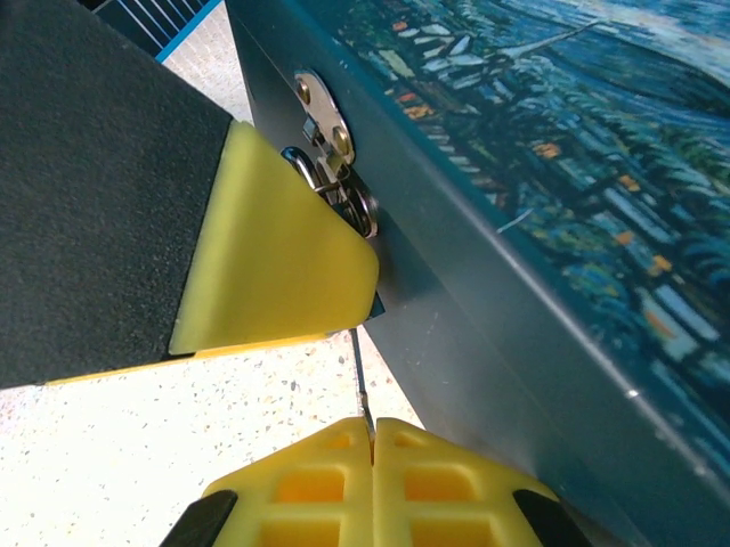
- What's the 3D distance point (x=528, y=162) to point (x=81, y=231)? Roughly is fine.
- About 0.06 m
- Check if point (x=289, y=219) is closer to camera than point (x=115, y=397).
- Yep
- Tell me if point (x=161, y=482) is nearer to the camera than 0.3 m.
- Yep
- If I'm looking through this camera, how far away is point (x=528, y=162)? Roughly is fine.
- About 0.06 m
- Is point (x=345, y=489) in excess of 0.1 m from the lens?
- Nope
